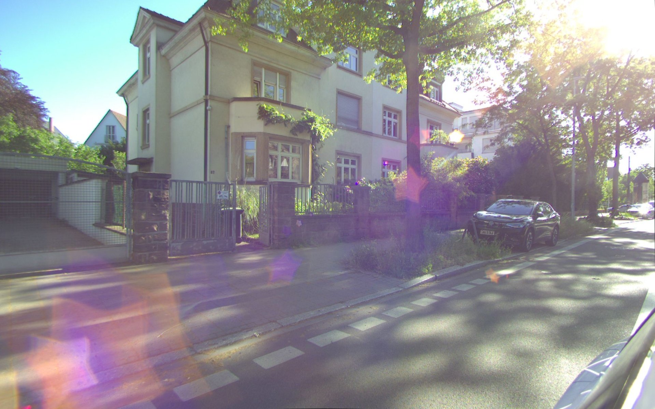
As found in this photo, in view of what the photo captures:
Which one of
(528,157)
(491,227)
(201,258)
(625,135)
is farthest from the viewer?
(625,135)

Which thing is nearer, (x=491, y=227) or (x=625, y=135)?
(x=491, y=227)

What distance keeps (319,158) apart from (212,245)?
380 inches

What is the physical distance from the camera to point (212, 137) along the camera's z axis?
13.2 meters

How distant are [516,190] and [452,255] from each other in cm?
2316

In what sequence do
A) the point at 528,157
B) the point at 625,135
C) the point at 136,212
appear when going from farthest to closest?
the point at 625,135 → the point at 528,157 → the point at 136,212

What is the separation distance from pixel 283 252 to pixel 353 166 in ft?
37.7

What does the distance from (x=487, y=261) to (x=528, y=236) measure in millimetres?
3208

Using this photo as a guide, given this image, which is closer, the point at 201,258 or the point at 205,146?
the point at 201,258

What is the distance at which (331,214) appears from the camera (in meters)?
10.5

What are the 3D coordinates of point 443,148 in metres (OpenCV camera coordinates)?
(8.17, -3.45, 23.06)

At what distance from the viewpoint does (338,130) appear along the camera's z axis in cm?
1796

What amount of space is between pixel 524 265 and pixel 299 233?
5.81 m

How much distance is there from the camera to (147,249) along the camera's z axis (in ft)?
22.9

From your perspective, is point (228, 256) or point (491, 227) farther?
point (491, 227)

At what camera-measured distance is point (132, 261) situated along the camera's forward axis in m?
6.92

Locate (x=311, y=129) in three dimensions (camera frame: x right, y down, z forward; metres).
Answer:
(-0.49, -2.98, 14.63)

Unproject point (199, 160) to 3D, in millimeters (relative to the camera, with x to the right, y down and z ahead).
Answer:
(-5004, -1581, 13733)

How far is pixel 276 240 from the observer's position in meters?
9.30

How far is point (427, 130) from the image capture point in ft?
78.6

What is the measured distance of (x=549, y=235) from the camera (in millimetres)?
12444

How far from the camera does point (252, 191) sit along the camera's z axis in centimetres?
1329

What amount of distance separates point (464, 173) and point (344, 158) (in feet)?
25.7
